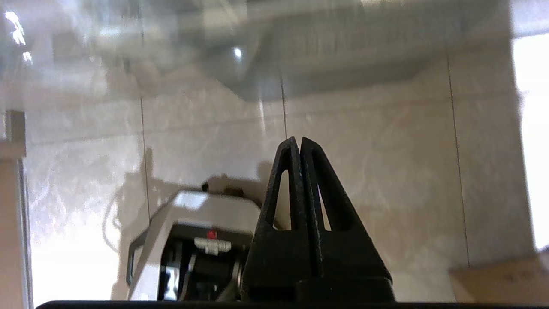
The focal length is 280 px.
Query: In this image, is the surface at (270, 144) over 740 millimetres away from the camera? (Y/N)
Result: Y
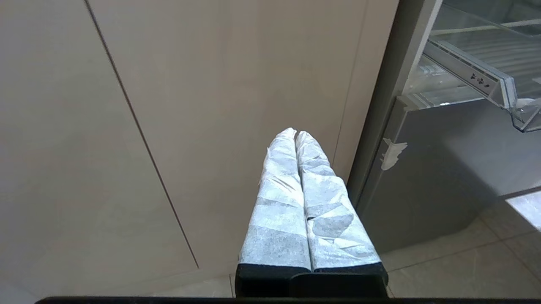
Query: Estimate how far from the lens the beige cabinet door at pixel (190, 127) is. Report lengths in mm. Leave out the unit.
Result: 576
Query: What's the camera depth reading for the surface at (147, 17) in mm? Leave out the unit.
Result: 419
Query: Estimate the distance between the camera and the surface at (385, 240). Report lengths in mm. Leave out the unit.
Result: 1065
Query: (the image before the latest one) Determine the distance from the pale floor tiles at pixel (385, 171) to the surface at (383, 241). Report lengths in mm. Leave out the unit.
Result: 250
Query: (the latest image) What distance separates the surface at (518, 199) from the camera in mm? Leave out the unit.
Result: 1373
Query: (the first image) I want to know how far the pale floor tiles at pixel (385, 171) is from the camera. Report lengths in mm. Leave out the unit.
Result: 989
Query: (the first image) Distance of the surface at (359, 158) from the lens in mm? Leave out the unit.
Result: 1005
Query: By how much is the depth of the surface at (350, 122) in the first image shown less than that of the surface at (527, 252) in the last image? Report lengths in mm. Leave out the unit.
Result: 168
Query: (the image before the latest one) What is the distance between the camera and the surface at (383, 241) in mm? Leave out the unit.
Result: 976
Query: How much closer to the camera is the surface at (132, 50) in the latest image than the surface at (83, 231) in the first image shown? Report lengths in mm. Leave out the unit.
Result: 722
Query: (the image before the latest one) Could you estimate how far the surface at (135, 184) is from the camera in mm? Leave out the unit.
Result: 1125
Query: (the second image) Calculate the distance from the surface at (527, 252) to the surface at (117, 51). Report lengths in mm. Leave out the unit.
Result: 1649
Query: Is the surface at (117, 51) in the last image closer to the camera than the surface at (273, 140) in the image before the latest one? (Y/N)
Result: Y
